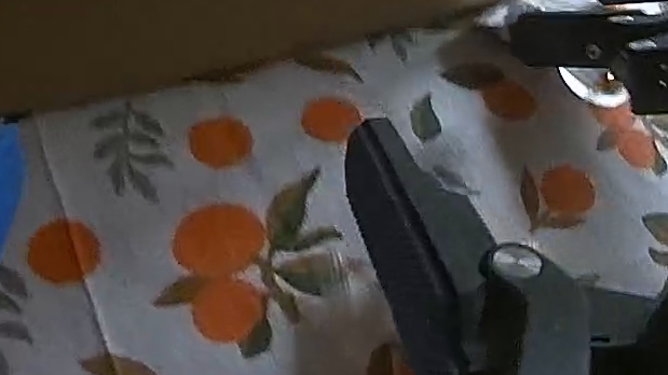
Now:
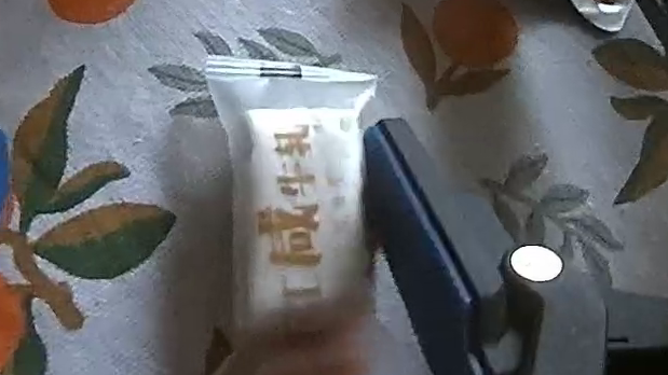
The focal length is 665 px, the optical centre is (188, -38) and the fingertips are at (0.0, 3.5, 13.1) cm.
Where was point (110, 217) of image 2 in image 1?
[326, 260]
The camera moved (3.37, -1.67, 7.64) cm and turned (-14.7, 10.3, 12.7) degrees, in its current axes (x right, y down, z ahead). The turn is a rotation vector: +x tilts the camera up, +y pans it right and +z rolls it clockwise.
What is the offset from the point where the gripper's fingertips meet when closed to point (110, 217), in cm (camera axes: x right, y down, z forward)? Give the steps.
Same point in image 1: (326, 260)
Lens distortion: too large to triangulate
Depth by eye: about 11.6 cm
Right of the camera: about -1.4 cm
Down from the camera: about 4.7 cm
Offset = (right, down, depth) - fingertips = (-1.4, 4.7, 11.6) - (0.0, 3.5, 13.1) = (-1.4, 1.2, -1.5) cm
Would closing now pinch that exact spot? yes
